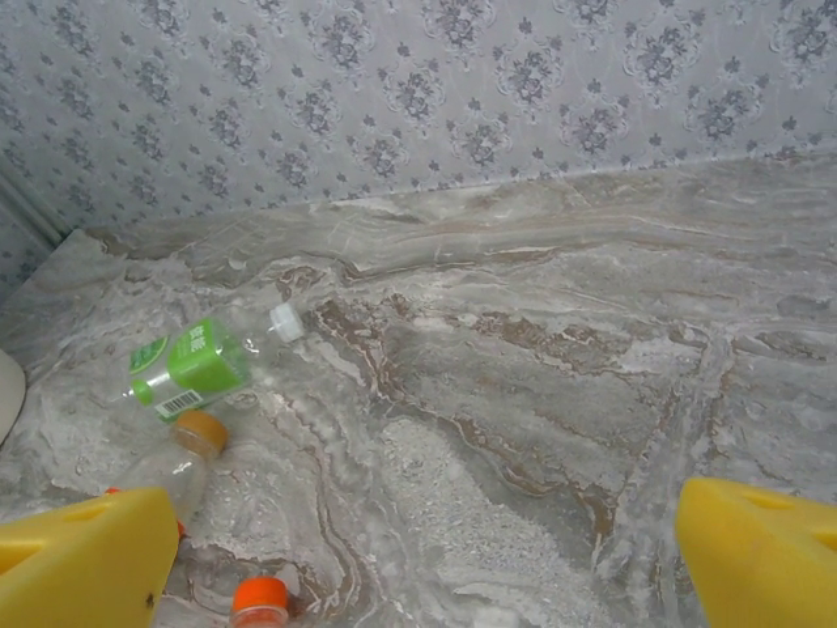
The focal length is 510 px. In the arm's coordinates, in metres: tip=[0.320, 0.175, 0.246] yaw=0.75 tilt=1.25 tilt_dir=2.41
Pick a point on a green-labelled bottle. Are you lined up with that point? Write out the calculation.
Green-labelled bottle: at (196, 364)
Where the gripper would land if it went straight down: below the picture
Error right in the picture ~ -0.226 m
Error up in the picture ~ 0.218 m
Picture right, in the arm's axes = (cos(yaw), sin(yaw)) = (cos(0.75), sin(0.75)) = (0.732, 0.682)
Picture up, in the arm's axes = (-sin(yaw), cos(yaw)) = (-0.682, 0.732)
Move = error right * picture right + error up * picture up = -0.226 * (0.732, 0.682) + 0.218 * (-0.682, 0.732) = (-0.314, 0.005) m
Goal = tip + move = (0.320, 0.175) + (-0.314, 0.005) = (0.006, 0.180) m
Length of the move = sqrt((-0.314)**2 + 0.005**2) = 0.314 m
Lined up (within 0.02 m)? 0.314 >= 0.02, so no
